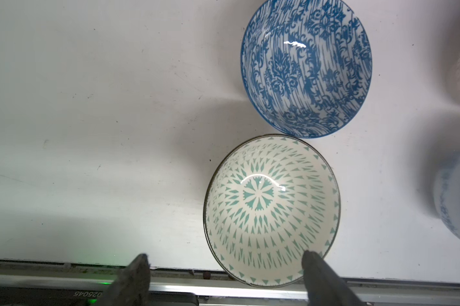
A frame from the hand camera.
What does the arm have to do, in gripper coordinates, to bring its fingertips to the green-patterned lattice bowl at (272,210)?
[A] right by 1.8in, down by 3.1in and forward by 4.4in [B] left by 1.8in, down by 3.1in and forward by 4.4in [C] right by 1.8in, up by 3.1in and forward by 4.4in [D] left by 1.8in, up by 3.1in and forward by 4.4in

[A] right by 1.8in, down by 3.1in and forward by 4.4in

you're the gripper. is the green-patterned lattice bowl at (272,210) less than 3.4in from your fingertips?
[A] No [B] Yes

[A] No

